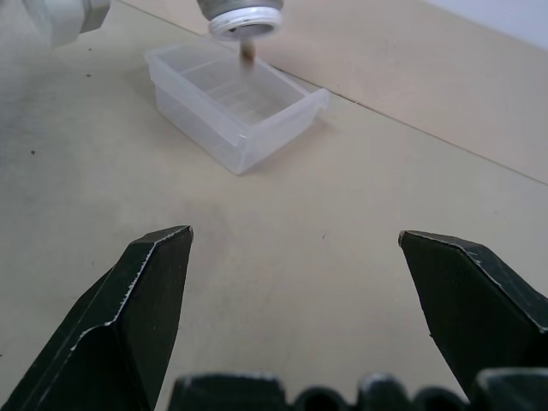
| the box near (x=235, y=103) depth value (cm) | 27.6 |
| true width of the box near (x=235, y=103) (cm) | 11.7 |
